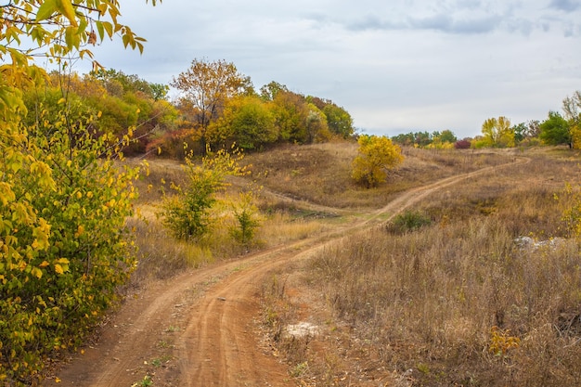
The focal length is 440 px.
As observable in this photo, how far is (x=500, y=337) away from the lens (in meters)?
5.96

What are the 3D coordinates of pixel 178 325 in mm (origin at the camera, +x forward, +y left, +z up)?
(8477, 2140, -2522)

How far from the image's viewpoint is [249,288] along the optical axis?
11.4 m

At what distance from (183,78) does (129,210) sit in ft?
149

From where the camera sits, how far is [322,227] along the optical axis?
22.2m

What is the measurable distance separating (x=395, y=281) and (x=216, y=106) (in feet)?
151

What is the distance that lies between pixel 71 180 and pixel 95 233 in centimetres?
88

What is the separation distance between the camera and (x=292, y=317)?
355 inches

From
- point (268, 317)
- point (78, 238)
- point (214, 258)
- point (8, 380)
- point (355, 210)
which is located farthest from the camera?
point (355, 210)

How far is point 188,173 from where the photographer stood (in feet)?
55.9

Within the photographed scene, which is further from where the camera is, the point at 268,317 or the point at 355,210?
the point at 355,210

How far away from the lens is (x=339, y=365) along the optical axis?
6.70 m

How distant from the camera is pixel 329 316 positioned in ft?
29.0

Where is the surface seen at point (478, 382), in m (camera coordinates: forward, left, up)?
(5.45, -2.31, -2.33)

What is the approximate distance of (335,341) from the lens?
7520 mm

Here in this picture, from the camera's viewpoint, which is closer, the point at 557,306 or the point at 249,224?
the point at 557,306

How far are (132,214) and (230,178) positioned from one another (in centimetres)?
3609

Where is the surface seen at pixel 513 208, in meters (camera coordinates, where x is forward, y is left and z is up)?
(21.38, -10.77, -0.72)

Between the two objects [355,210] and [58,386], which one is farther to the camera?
[355,210]

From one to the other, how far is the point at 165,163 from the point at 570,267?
4303 centimetres

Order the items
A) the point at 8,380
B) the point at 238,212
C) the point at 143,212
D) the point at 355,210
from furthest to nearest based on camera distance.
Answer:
the point at 355,210, the point at 143,212, the point at 238,212, the point at 8,380

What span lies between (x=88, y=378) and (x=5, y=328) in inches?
58.1

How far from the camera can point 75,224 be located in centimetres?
649
